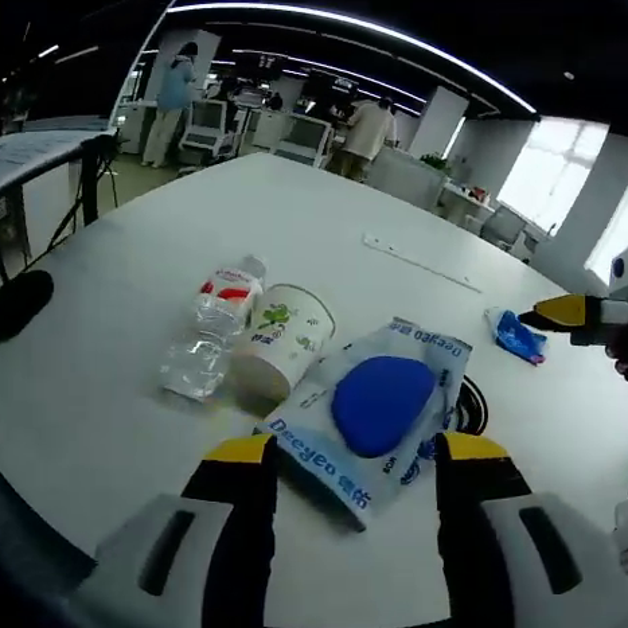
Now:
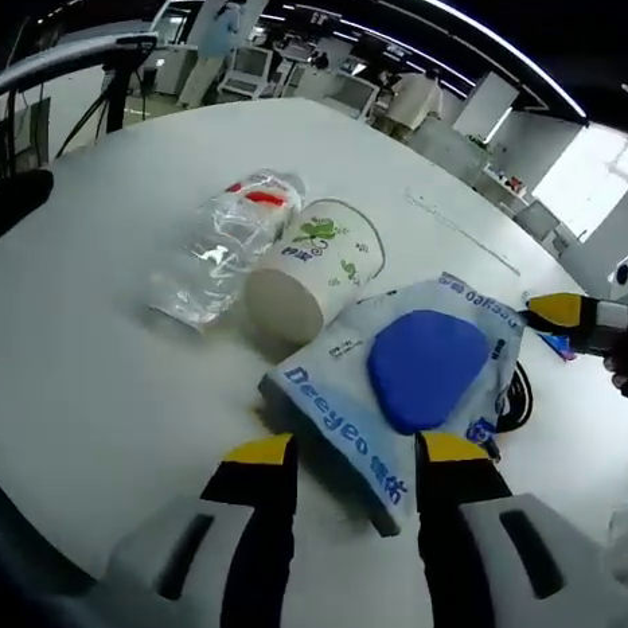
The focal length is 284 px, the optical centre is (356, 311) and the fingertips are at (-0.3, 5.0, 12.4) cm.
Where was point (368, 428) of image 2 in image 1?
[335, 456]
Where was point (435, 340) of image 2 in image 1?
[386, 380]
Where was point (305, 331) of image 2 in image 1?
[280, 393]
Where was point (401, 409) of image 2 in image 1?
[361, 439]
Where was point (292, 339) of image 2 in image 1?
[271, 398]
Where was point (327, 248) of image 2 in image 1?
[284, 330]
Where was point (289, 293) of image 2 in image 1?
[262, 370]
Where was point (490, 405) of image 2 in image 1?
[437, 426]
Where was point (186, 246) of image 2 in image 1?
[180, 340]
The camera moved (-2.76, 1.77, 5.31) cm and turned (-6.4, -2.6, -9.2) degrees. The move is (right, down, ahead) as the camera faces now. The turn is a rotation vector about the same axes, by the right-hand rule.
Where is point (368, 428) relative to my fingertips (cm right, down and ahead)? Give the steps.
In image 1: (335, 456)
Lens distortion: too large to triangulate
Depth ≈ 14.2 cm
Right of the camera ≈ 0.6 cm
Down from the camera ≈ 6.2 cm
From the fingertips = (right, down, depth) - fingertips = (0.6, 6.2, 14.2) - (-0.3, 5.0, 12.4) = (0.9, 1.2, 1.8) cm
Between the fingers? no
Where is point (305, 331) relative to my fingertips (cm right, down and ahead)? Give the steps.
In image 1: (280, 393)
Lens distortion: too large to triangulate
Depth ≈ 16.0 cm
Right of the camera = (x - centre x) * depth / focal length = (305 - 356) * 16.0 / 284 = -2.9 cm
Down from the camera = (y - centre y) * depth / focal length = (331 - 311) * 16.0 / 284 = 1.1 cm
From the fingertips = (right, down, depth) - fingertips = (-2.9, 1.1, 16.0) - (-0.3, 5.0, 12.4) = (-2.6, -3.9, 3.6) cm
Between the fingers? no
